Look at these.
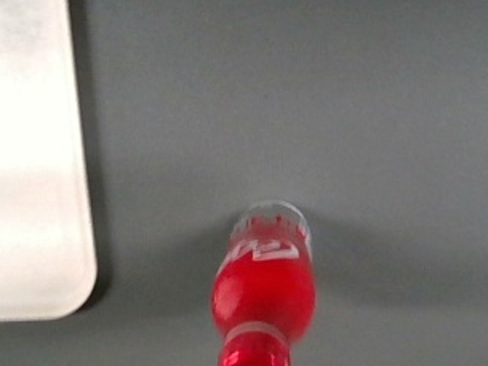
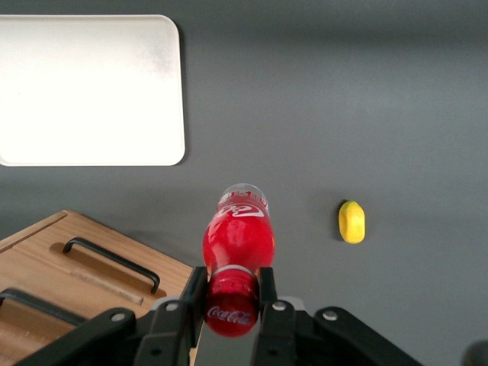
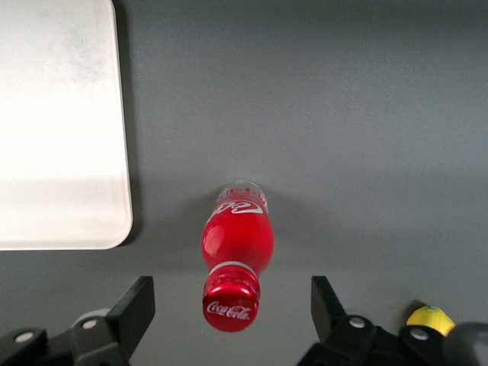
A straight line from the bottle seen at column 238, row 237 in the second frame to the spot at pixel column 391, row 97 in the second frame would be fifty centimetres long.
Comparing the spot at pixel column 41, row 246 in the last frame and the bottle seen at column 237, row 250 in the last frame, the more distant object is the spot at pixel column 41, row 246 in the last frame.
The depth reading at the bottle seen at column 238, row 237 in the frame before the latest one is eighteen centimetres.
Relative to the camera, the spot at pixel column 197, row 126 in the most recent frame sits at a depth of thirty centimetres.
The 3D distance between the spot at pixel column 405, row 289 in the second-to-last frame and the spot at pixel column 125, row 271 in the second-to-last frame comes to fifty-nine centimetres.
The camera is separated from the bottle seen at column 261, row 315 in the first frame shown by twenty-seven centimetres.
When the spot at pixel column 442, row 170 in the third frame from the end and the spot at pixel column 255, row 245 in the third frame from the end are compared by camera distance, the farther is the spot at pixel column 442, row 170 in the third frame from the end.
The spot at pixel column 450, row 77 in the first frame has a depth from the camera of thirty-eight centimetres.
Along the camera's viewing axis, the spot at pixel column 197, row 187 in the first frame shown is forty-one centimetres out.
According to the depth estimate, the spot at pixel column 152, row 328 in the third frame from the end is forty-three centimetres from the camera.
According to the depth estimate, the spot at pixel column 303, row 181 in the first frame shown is forty centimetres from the camera.
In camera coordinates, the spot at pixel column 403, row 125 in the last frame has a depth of thirty centimetres.
